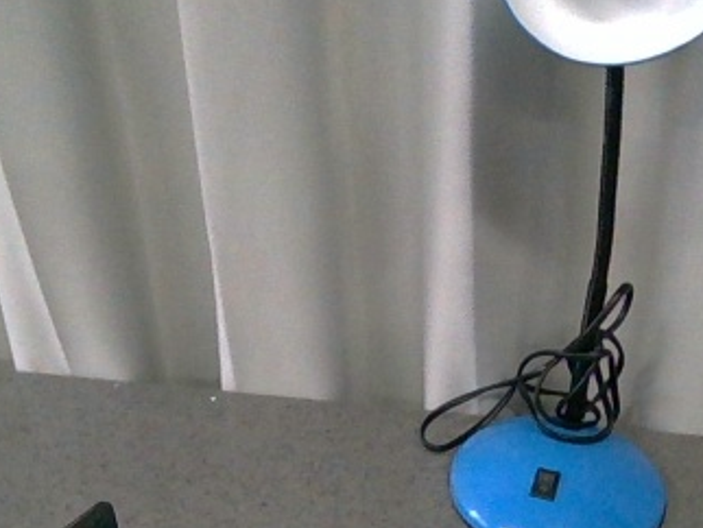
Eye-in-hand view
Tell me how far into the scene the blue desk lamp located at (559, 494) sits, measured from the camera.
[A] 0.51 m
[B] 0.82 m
A
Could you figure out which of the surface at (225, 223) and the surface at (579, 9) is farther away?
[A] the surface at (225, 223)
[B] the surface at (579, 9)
A
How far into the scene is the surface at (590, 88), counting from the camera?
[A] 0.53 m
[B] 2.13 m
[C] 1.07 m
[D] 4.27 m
A
